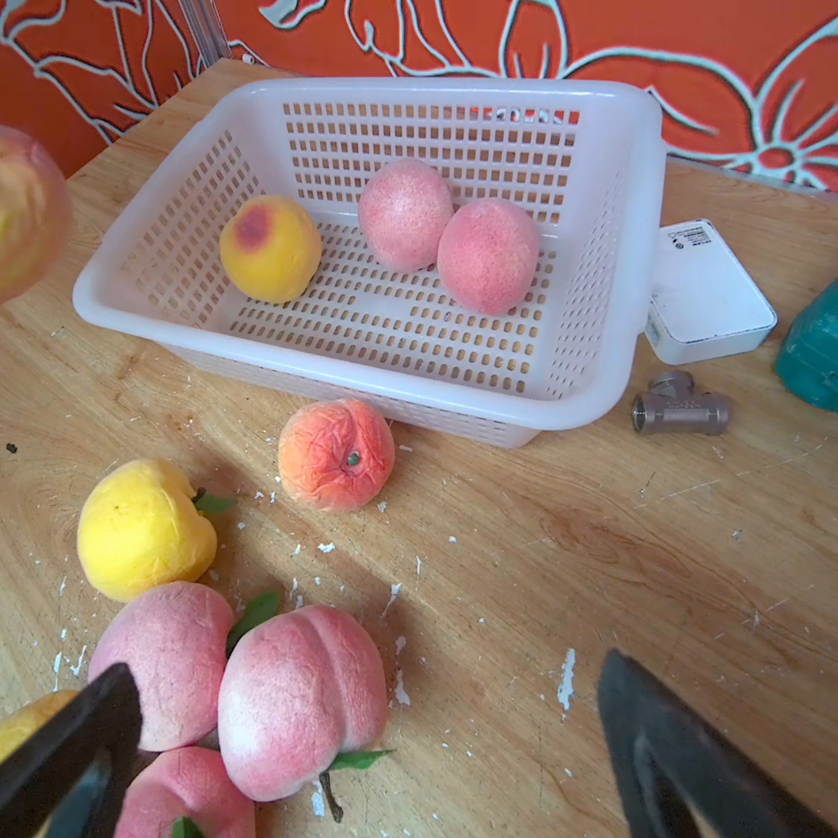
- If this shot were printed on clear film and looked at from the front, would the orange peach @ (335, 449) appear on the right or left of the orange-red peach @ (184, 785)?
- Right.
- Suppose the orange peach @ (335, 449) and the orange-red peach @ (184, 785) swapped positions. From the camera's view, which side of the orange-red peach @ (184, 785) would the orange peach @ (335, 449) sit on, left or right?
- Left.
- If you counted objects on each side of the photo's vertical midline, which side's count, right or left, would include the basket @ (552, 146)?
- Right.
